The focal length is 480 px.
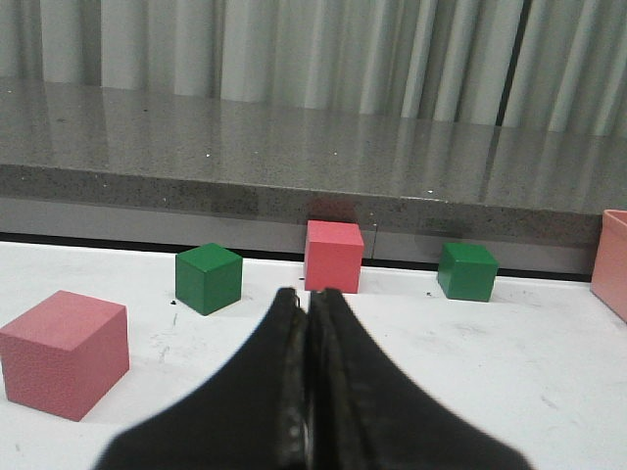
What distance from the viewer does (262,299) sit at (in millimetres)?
500

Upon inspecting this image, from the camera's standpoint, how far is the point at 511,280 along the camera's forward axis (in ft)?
1.955

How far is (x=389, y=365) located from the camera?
0.084 meters

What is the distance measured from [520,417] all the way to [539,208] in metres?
0.283

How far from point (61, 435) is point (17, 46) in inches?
40.57

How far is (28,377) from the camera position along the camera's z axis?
0.325 meters

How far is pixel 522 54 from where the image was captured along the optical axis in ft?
3.433

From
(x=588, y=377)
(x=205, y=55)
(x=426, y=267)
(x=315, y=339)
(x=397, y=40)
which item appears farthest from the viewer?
(x=205, y=55)

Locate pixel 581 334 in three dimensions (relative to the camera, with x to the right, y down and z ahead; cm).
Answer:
(27.4, 12.4, 49.6)

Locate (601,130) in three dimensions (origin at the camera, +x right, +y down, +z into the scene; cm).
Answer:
(65.9, -19.0, 111.4)

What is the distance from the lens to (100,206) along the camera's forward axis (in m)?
0.560

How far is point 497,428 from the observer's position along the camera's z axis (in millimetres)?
360

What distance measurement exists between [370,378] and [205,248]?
1.406ft

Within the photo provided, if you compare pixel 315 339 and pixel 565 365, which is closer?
pixel 315 339

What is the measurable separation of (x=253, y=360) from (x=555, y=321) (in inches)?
20.38

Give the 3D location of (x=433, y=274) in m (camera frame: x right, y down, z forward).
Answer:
(0.146, 0.075, 0.590)

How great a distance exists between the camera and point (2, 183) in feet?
1.791

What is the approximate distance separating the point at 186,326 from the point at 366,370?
1.282 ft

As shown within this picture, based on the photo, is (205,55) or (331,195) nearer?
(331,195)

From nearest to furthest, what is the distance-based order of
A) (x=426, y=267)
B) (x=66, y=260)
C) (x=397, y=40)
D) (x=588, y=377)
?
(x=588, y=377) < (x=66, y=260) < (x=426, y=267) < (x=397, y=40)

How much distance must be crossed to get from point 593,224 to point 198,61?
873 mm

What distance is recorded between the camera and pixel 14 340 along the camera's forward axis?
31.9 centimetres

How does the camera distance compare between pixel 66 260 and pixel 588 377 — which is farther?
pixel 66 260
